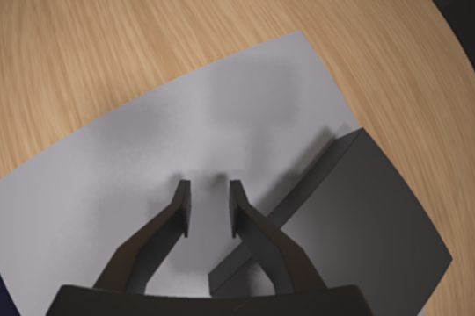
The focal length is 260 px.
Q: Measure the sideways offset of the box located at (x=352, y=233) from the jaws.
A: Right by 86 millimetres
Q: Which one's nearer to the gripper jaws — pixel (x=5, y=25) or pixel (x=190, y=164)?
A: Pixel (x=190, y=164)
Q: In this wrist-cam shot, is pixel (x=260, y=195) right of the fingers? Return a boolean.
A: True
Q: How far must the end effector move forward until its tips are level with pixel (x=260, y=195)?
A: 18 millimetres
Q: In the picture from the camera on the wrist, what's the up/down difference between the box located at (x=352, y=233) and the gripper's direction line?
A: Down by 14 millimetres
